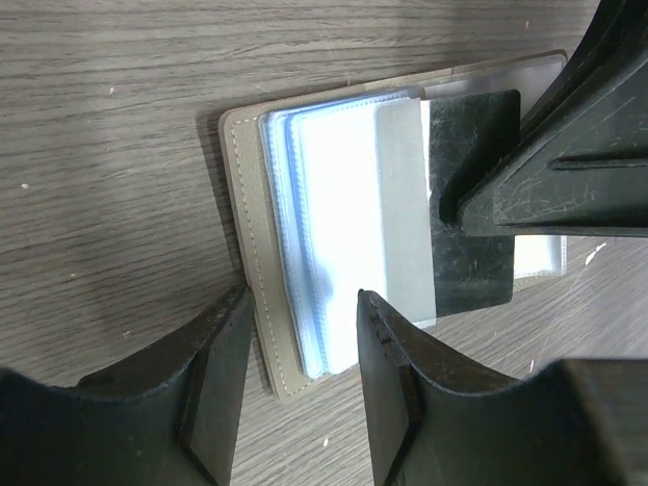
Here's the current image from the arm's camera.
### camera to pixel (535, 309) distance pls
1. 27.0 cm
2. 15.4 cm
1. 27.0 cm

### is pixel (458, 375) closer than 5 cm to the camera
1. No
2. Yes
1. No

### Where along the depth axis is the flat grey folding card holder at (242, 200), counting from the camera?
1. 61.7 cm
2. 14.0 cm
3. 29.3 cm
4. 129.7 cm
2. 14.0 cm

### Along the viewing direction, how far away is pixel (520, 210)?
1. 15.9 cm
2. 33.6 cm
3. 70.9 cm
1. 15.9 cm

